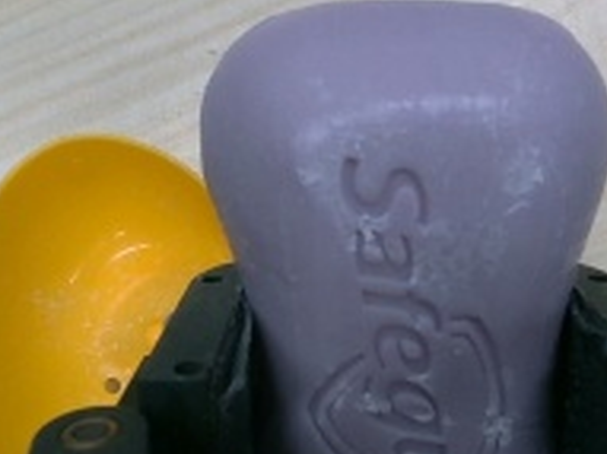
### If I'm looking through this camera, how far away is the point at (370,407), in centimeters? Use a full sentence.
In camera coordinates, the point at (370,407) has a depth of 7.0 centimetres.

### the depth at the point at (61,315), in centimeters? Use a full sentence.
Seen from the camera, the point at (61,315) lies at a depth of 16.8 centimetres.

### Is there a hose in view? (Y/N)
N

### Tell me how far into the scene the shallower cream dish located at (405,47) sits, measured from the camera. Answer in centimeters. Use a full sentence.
The camera can't see the shallower cream dish from here.

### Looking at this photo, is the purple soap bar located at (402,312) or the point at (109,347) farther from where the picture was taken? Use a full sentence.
Between the purple soap bar located at (402,312) and the point at (109,347), the greater distance from the camera belongs to the point at (109,347).

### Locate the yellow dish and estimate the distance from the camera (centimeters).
(65,312), 16.8 centimetres

